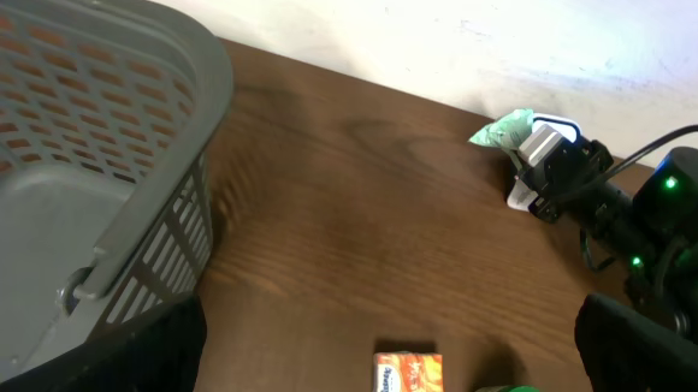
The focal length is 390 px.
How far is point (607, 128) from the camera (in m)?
0.621
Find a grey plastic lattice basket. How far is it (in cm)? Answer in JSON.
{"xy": [116, 75], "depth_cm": 29.2}
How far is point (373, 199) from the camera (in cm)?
52.9
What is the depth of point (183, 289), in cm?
38.0
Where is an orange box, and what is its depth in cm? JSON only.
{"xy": [407, 372], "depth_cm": 40.4}
